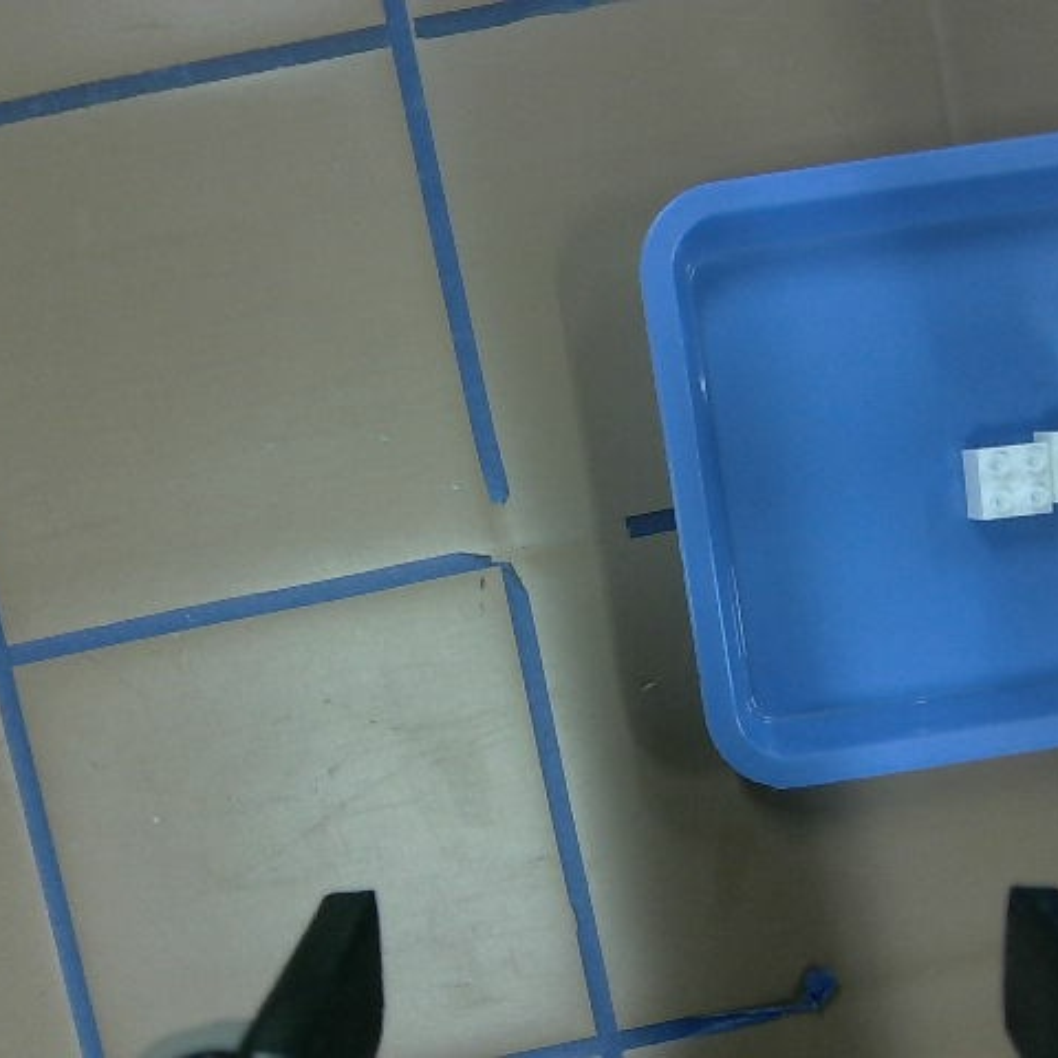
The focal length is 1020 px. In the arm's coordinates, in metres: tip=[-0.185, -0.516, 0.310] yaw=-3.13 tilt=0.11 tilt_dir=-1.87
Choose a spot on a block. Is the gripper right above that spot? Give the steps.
Block: pixel (1006, 479)
Spot straight below the gripper: (630, 648)
Error right in the image: about 0.169 m
Error up in the image: about 0.074 m
Image right, in the arm's axes = (cos(yaw), sin(yaw)) = (cos(-3.13), sin(-3.13)) = (-1.000, -0.012)
Image up, in the arm's axes = (-sin(yaw), cos(yaw)) = (0.012, -1.000)
Move = error right * image right + error up * image up = 0.169 * (-1.000, -0.012) + 0.074 * (0.012, -1.000) = (-0.168, -0.076) m
Goal = tip + move = (-0.185, -0.516) + (-0.168, -0.076) = (-0.353, -0.592) m
Length of the move = sqrt((-0.168)^2 + (-0.076)^2) = 0.184 m
Lined up (within 0.02 m)? 0.184 >= 0.02, so no
